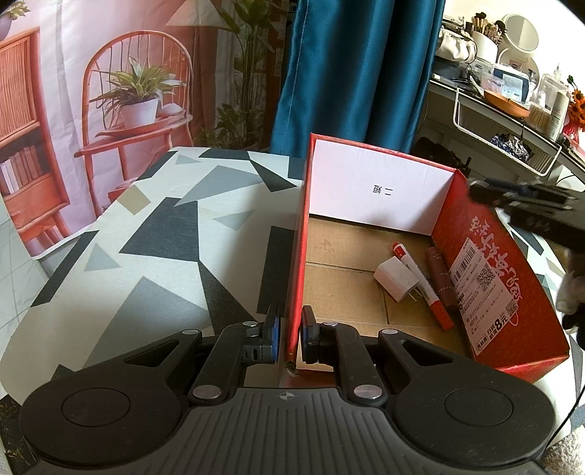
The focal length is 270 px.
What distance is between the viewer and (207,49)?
74.2 cm

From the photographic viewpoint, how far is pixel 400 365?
7.0cm

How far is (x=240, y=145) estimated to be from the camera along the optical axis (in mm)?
1121

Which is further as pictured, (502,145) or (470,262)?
(502,145)

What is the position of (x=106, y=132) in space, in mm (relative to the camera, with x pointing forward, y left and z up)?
(632, 536, 342)

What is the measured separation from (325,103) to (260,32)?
0.705m

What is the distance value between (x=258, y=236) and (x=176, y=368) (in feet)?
0.923

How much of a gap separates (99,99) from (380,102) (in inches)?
29.60

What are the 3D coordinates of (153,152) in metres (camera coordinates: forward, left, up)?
(0.805, 0.452, 0.320)

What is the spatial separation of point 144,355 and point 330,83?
1.822 feet

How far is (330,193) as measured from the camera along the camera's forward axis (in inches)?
14.38

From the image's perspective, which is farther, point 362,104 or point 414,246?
point 362,104

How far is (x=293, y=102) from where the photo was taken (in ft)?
1.644

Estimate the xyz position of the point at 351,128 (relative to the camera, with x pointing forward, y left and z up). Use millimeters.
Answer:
(552, -141, 260)

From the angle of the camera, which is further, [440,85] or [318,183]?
[440,85]

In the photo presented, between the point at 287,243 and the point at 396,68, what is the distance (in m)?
0.470

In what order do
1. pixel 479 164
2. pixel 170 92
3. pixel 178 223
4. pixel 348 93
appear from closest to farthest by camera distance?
pixel 178 223
pixel 348 93
pixel 170 92
pixel 479 164

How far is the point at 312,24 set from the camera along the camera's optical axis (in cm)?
37.7

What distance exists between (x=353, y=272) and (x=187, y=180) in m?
0.306

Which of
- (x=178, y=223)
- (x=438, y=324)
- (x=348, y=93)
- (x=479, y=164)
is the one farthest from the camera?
(x=479, y=164)

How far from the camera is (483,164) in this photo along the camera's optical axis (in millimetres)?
990

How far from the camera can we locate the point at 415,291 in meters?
0.291

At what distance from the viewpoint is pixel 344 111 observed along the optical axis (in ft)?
1.673
